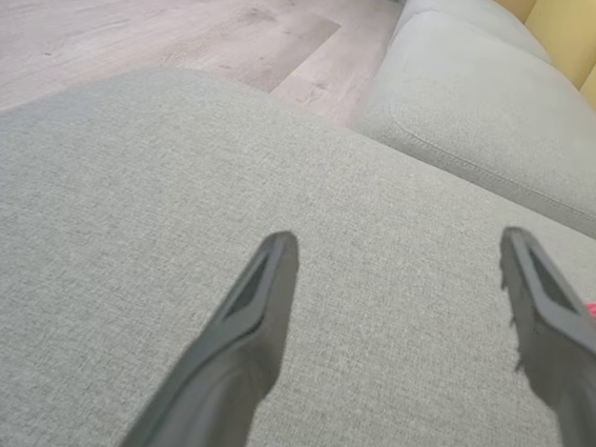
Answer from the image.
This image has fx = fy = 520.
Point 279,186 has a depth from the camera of 37.2 cm.
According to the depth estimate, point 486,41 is 125.4 cm from the camera.
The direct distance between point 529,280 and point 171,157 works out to 31.5 cm.
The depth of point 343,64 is 189.2 cm.
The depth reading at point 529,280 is 8.3 cm.
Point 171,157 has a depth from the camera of 36.8 cm.
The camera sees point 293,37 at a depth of 195.1 cm.
